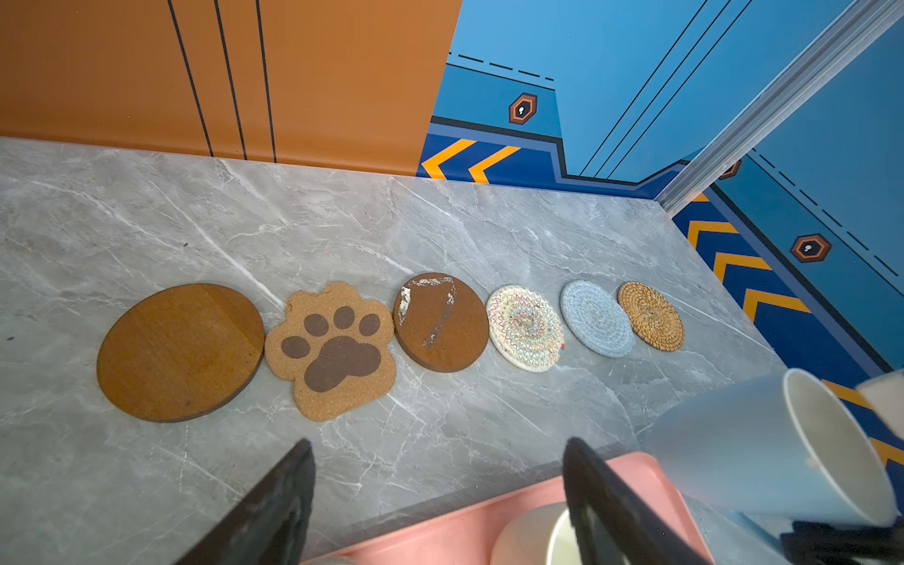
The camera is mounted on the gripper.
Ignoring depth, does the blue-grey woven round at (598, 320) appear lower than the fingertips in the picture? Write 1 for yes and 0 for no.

0

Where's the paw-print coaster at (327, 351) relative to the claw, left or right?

Left

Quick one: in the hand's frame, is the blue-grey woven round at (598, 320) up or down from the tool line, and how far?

150 mm down

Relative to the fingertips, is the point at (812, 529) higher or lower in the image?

Lower

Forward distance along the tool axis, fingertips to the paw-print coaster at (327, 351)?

Around 172 mm

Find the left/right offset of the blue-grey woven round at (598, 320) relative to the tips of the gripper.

214 mm right

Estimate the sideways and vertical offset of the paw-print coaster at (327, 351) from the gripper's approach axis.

101 mm left, 101 mm down

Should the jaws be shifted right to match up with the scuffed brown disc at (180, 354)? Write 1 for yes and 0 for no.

0

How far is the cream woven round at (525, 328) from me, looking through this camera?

Around 377 mm

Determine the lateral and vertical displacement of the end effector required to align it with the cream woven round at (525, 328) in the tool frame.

105 mm right, 133 mm down

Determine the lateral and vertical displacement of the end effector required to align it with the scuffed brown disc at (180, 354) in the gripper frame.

204 mm left, 77 mm down

